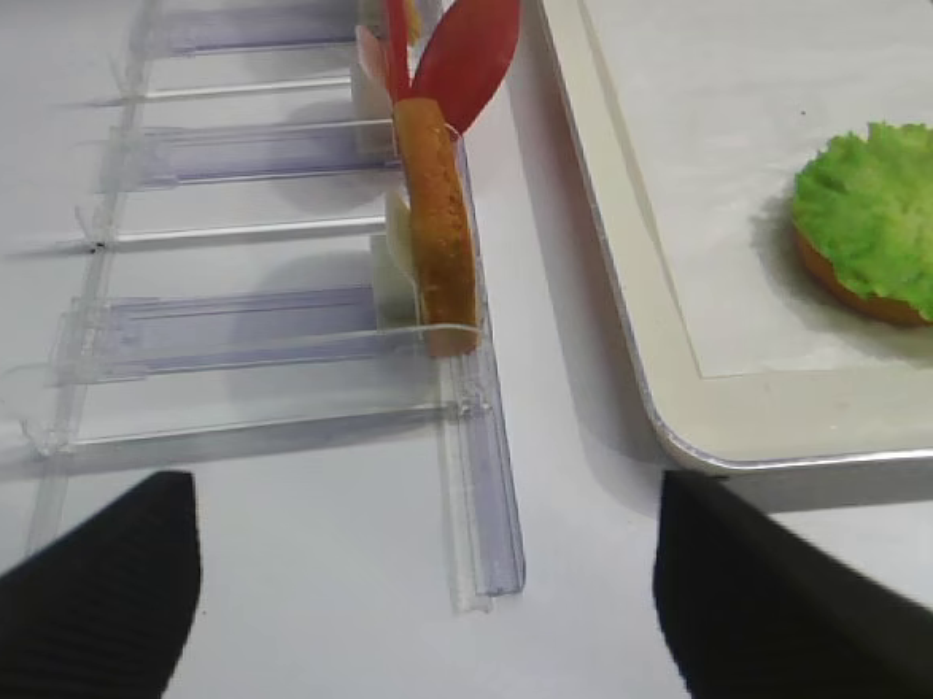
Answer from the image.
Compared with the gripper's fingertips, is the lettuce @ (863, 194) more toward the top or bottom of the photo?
Top.
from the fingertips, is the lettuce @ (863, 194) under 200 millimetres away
No.
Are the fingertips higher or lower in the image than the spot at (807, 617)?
Higher.
